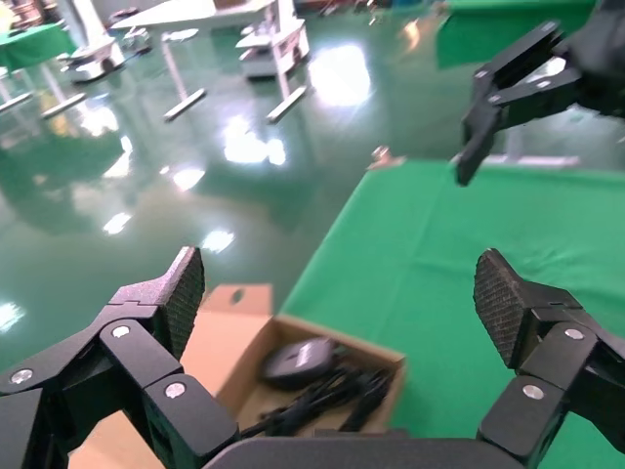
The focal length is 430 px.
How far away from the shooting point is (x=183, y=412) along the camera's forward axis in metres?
0.08

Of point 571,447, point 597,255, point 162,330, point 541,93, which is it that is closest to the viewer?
point 162,330

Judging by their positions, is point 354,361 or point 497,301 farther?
point 354,361

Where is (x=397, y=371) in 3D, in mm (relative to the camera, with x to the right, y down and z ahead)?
(96, 154, 474)

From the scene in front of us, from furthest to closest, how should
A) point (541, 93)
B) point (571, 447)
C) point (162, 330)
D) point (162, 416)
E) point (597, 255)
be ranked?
point (597, 255)
point (571, 447)
point (541, 93)
point (162, 330)
point (162, 416)

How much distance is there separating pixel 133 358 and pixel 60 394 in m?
0.02

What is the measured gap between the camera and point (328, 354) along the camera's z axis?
490 mm

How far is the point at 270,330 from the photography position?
0.55 metres

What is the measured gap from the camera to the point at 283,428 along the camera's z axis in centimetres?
46.5

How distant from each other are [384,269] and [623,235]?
0.35 metres

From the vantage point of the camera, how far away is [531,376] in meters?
0.09

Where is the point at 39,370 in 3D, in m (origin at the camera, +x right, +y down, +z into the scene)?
(-0.060, 0.030, 0.093)

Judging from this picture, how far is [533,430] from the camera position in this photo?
2.96 inches

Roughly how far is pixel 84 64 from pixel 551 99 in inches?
192.15

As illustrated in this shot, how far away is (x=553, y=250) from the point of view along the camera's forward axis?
24.62 inches

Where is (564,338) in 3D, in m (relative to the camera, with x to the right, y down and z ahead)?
(0.061, 0.025, 0.102)

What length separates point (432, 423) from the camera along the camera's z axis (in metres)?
0.47

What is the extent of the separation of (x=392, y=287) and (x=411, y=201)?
209mm

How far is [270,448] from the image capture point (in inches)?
2.75

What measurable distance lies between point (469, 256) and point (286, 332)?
30.3 centimetres

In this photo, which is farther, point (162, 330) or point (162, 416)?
point (162, 330)

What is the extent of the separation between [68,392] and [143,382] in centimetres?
2.0
